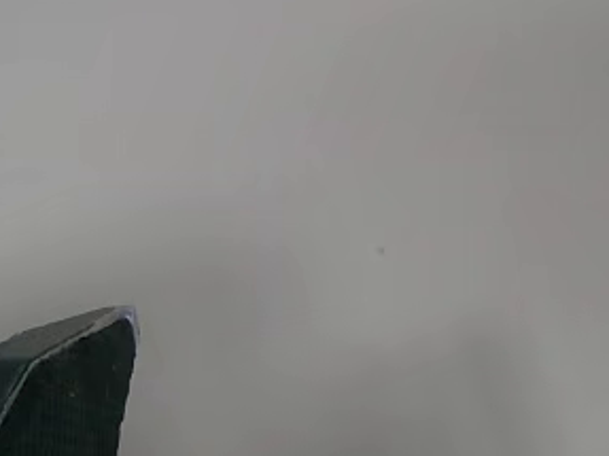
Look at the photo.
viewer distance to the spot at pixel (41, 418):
7.5 centimetres.
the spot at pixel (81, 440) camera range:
8.3 centimetres.
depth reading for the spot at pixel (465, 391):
16.5 centimetres.
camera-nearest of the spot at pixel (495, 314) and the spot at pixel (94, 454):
The spot at pixel (94, 454).
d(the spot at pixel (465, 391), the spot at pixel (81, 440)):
9.9 centimetres.
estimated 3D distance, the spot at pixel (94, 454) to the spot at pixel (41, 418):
1.3 centimetres.
